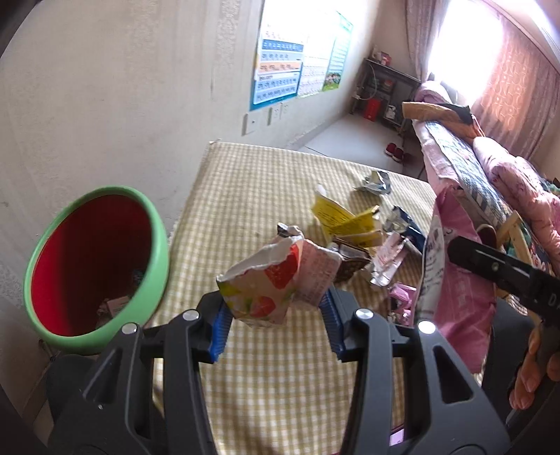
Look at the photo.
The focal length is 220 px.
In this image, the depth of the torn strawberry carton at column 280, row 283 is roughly 4 inches.
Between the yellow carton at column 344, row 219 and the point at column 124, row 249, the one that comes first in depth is the yellow carton at column 344, row 219.
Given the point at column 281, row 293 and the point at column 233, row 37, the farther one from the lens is the point at column 233, row 37.
